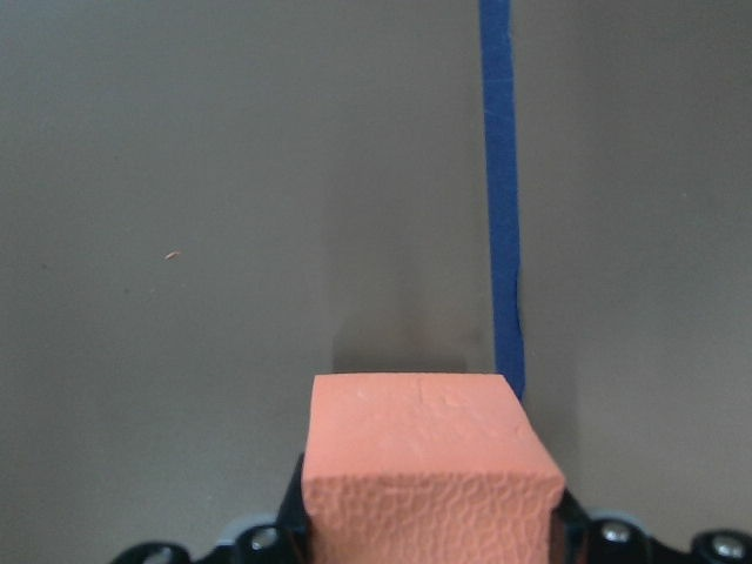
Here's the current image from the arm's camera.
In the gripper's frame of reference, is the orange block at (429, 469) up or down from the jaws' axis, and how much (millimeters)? 22 up
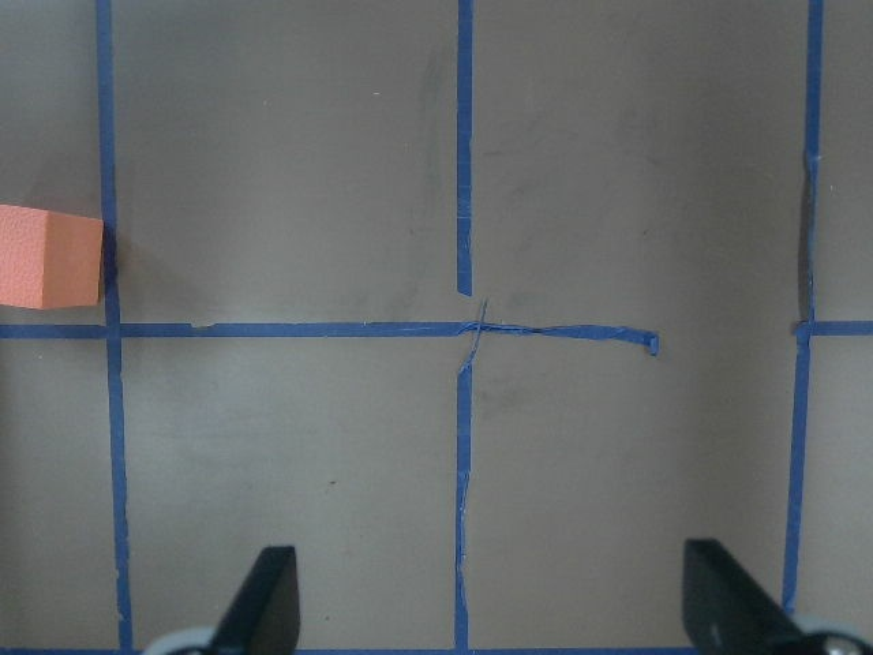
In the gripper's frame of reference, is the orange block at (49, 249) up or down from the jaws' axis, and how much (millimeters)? 83 up
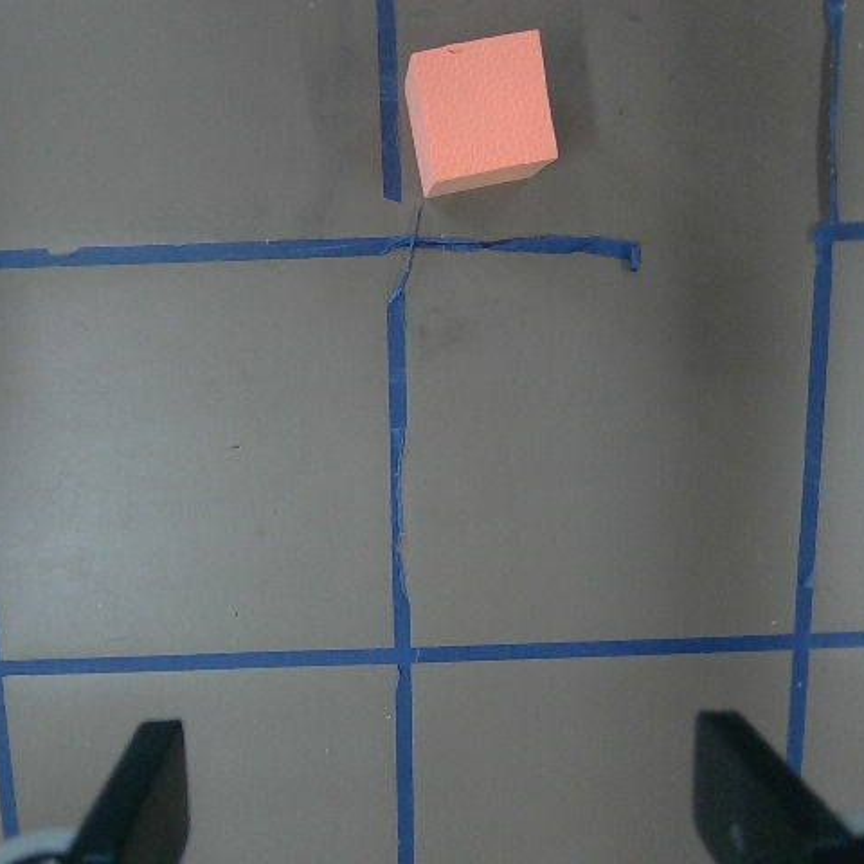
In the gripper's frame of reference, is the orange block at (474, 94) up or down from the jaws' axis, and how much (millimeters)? 190 up
